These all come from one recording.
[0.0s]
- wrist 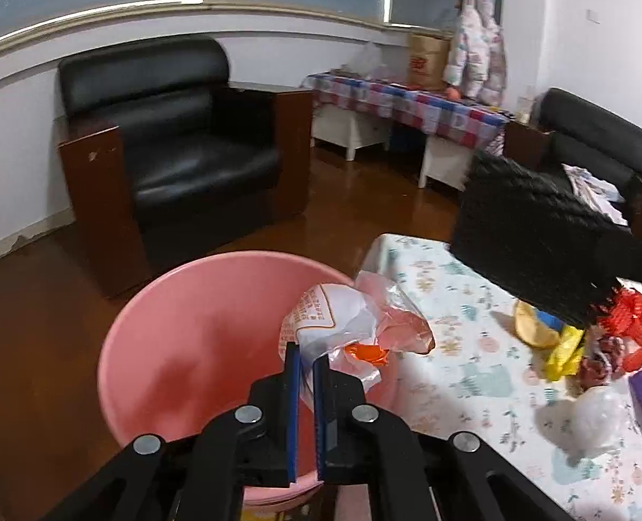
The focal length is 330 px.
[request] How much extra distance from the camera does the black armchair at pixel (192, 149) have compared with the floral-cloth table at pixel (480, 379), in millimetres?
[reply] 830 mm
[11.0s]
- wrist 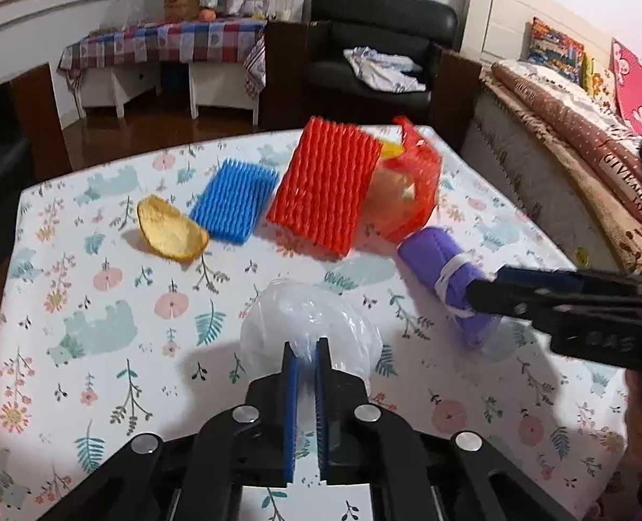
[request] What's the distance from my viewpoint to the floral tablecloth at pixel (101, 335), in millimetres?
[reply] 169 mm
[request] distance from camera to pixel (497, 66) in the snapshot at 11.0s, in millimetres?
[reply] 1128 mm
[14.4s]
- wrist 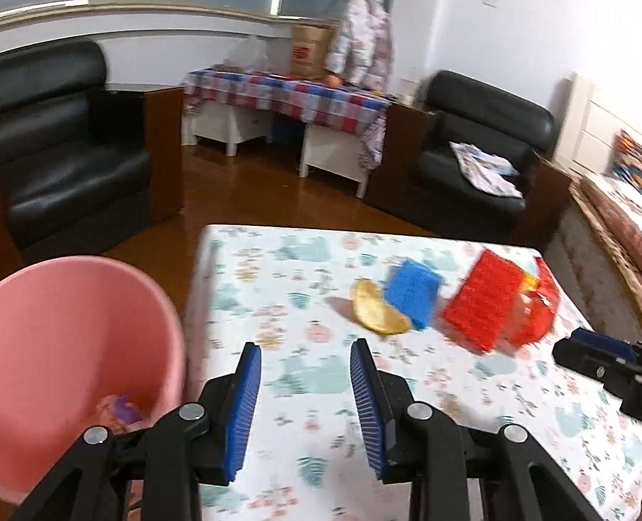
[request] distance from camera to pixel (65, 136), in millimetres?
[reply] 963 mm
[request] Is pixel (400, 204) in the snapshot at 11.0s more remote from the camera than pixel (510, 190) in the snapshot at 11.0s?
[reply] No
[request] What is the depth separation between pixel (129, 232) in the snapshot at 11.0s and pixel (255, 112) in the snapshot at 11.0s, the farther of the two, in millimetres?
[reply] 1228 mm
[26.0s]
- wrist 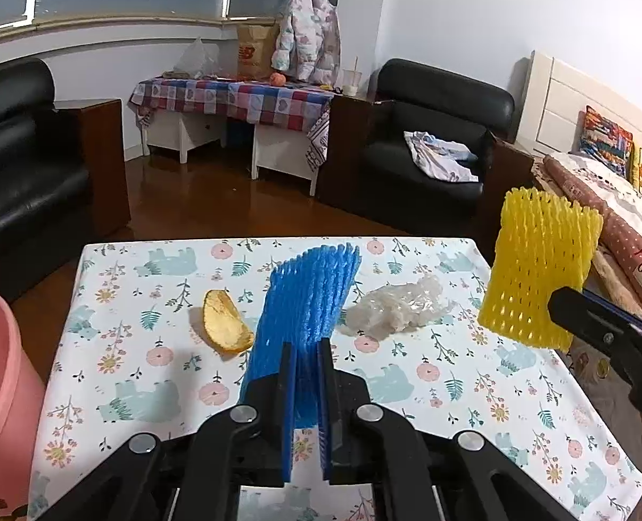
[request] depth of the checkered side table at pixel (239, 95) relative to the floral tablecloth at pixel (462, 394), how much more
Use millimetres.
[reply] 1227 mm
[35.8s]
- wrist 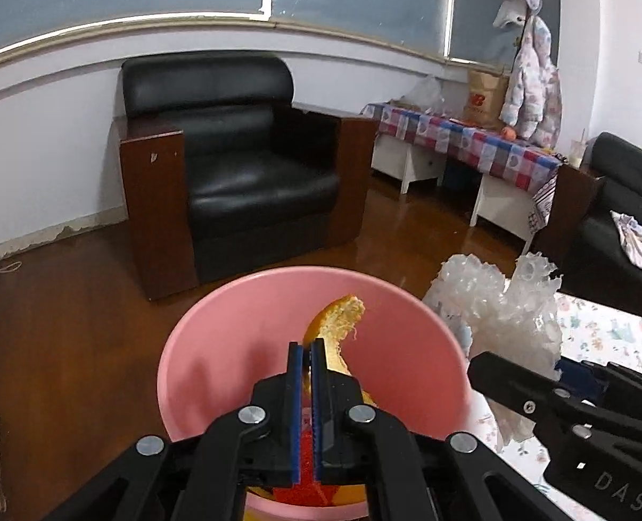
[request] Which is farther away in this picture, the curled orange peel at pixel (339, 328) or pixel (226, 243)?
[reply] Pixel (226, 243)
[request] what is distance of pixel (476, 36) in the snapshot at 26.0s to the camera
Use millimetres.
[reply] 1453 mm
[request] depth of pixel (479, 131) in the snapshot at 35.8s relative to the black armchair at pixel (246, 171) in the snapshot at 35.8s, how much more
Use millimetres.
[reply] 391 mm
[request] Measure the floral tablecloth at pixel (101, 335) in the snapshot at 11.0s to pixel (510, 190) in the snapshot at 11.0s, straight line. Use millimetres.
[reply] 1004 mm
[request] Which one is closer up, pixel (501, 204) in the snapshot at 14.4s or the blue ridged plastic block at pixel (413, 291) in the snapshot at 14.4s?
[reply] The blue ridged plastic block at pixel (413, 291) in the snapshot at 14.4s
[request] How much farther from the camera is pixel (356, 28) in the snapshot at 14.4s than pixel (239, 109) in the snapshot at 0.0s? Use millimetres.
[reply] 273 mm
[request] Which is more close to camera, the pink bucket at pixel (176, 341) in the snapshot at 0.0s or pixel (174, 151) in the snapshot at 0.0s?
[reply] The pink bucket at pixel (176, 341) in the snapshot at 0.0s
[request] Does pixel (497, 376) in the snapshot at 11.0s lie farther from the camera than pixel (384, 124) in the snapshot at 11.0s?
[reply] No
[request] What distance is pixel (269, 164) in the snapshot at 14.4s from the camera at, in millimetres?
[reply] 1931 mm
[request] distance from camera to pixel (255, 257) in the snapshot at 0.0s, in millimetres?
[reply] 310 mm
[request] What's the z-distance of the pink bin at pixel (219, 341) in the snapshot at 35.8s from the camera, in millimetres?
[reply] 278 mm
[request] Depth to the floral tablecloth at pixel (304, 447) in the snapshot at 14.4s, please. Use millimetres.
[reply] 199 mm
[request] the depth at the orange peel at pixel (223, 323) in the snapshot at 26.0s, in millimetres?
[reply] 267 mm
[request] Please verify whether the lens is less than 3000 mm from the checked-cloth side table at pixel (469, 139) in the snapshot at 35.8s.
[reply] Yes
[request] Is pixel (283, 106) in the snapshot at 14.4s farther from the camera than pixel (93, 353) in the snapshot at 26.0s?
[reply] Yes
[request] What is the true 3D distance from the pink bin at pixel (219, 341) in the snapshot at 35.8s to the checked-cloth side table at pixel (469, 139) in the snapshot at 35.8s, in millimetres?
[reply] 1681 mm
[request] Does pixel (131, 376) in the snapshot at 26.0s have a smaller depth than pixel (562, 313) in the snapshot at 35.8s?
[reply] Yes
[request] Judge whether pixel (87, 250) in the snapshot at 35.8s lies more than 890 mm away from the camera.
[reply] Yes
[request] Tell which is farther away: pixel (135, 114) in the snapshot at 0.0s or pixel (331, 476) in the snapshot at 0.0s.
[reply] Pixel (135, 114) in the snapshot at 0.0s
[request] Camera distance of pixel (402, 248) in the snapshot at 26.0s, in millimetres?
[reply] 416 mm
